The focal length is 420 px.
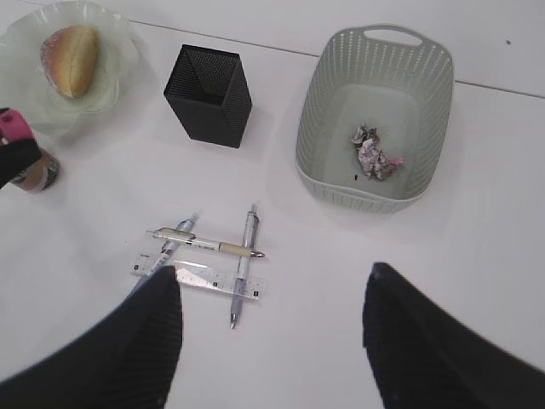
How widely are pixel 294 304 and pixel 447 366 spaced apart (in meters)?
0.430

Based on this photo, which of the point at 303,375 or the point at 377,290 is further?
the point at 303,375

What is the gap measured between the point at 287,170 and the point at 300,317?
0.185 metres

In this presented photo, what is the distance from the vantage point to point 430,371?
76mm

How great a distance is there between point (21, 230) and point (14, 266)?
0.154 ft

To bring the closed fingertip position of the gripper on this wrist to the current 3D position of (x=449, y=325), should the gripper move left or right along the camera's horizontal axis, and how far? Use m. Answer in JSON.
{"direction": "right", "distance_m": 0.036}

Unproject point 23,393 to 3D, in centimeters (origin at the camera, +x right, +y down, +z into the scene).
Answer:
(-3.8, 3.1, 6.3)

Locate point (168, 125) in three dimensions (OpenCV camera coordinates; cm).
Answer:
(-14.9, -8.9, 59.0)

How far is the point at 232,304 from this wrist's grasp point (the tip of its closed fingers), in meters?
0.382

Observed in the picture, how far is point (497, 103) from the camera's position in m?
0.554

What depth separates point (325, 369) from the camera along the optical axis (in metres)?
0.460

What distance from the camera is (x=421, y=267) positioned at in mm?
489

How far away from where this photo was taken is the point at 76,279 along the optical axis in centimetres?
52.3

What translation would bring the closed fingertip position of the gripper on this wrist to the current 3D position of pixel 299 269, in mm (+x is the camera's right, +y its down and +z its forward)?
(31, 72, 380)

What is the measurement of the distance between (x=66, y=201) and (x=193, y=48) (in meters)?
0.265

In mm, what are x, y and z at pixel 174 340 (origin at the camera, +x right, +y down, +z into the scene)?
(-26, 40, 110)

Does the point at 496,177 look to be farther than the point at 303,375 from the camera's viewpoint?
Yes

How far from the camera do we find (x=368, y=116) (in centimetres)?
56.4

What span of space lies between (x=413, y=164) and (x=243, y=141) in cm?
22.3

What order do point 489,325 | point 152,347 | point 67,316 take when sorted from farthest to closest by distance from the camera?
point 67,316, point 489,325, point 152,347

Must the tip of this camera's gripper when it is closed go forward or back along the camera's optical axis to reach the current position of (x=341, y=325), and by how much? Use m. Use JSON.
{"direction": "forward", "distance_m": 0.353}

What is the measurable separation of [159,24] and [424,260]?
51.8 cm

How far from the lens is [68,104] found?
1.998 ft

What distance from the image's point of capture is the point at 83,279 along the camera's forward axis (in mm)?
522

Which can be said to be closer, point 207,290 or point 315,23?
point 207,290

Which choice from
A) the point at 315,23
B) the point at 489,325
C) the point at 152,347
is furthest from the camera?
the point at 315,23

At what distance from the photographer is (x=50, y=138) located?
1.967 ft
